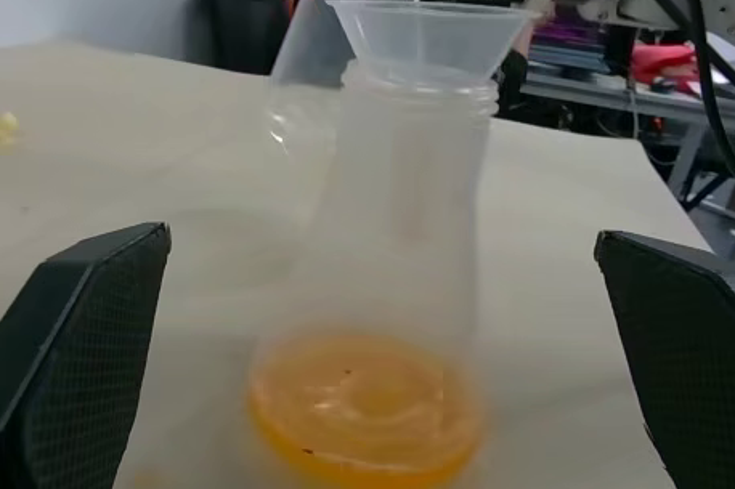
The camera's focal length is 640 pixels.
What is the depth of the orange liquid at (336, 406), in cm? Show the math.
Actual size ≈ 8.6 cm
Endpoints: (251, 391), (480, 433)
Size in pixels = √((480 − 251)² + (433 − 391)²) = 233 px
Depth = focal length × actual size / size in pixels = 640 × 8.6 / 233 = 23.6 cm
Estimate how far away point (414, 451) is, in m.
0.218
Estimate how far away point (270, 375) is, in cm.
24.4
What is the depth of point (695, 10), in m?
0.277
